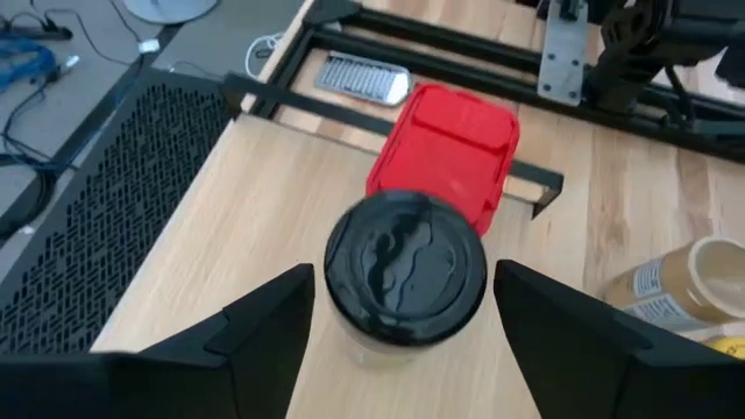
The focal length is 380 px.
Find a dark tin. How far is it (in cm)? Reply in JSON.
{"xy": [404, 260], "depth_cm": 10.1}
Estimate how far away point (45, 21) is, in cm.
151.6
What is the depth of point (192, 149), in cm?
62.3
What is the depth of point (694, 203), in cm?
42.3
